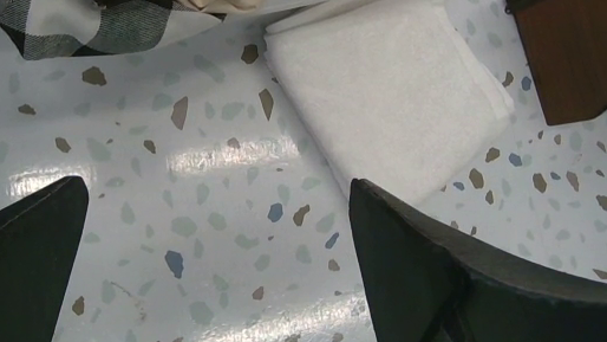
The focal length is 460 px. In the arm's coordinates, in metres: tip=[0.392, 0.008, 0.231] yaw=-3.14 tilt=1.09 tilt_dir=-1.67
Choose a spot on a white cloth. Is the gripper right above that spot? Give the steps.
White cloth: pixel (392, 94)
Going straight down, the gripper lands at: (170, 206)
Offset right in the picture: about 0.179 m
Offset up in the picture: about 0.094 m
Picture right, in the arm's axes = (cos(yaw), sin(yaw)) = (cos(-3.14), sin(-3.14)) = (-1.000, -0.002)
Picture up, in the arm's axes = (-sin(yaw), cos(yaw)) = (0.002, -1.000)
Move = offset right * picture right + offset up * picture up = 0.179 * (-1.000, -0.002) + 0.094 * (0.002, -1.000) = (-0.179, -0.094) m
Target = tip + move = (0.392, 0.008) + (-0.179, -0.094) = (0.213, -0.086) m
Length of the move = sqrt((-0.179)^2 + (-0.094)^2) = 0.202 m
Lined up (within 0.02 m)? 0.202 >= 0.02, so no
